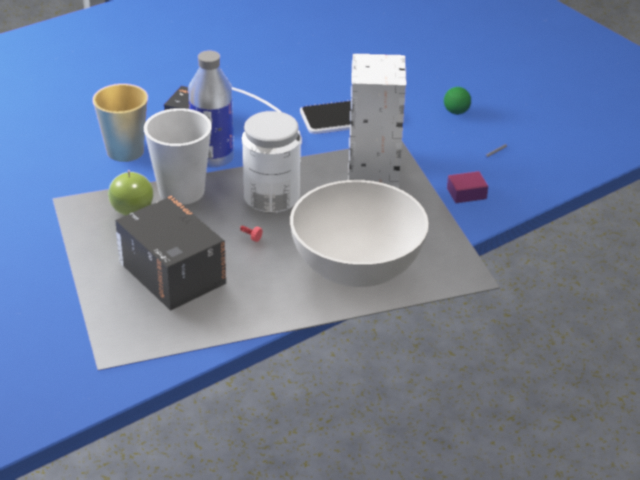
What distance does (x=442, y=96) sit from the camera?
196.5 centimetres

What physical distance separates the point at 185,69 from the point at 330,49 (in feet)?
0.798

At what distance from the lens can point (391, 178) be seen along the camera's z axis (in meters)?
1.694

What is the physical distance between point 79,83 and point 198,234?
0.528 meters

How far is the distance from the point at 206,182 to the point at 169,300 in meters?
0.275

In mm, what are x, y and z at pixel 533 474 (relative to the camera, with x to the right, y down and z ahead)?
(430, 472, 2532)

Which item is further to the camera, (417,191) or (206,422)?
(206,422)

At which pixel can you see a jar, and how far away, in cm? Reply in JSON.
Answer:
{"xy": [271, 162], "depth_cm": 165.8}

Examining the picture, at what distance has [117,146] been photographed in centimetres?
178.9

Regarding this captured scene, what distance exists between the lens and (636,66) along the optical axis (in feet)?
6.719

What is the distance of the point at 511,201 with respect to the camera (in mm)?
1752

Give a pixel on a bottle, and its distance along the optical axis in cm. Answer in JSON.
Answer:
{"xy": [214, 107], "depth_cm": 174.1}

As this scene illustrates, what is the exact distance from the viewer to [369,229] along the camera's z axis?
65.57 inches

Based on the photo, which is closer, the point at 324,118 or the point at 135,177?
the point at 135,177

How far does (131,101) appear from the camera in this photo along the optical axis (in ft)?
5.948

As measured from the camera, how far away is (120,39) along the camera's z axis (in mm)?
2087

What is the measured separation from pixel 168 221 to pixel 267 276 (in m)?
0.145

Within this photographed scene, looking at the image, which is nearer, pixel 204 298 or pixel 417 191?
pixel 204 298

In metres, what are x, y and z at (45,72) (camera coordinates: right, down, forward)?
(-0.436, -0.266, 2.000)
